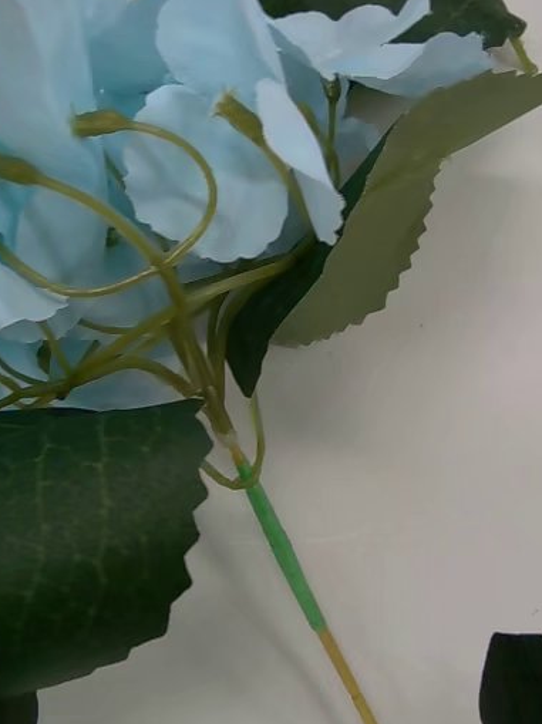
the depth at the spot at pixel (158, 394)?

Roughly 149 millimeters.

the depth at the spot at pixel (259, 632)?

Roughly 150 millimeters.

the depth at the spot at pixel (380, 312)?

Roughly 164 millimeters.

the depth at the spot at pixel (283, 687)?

Roughly 149 millimeters.

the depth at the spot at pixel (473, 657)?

Roughly 157 millimeters.

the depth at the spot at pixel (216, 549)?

Roughly 150 millimeters.

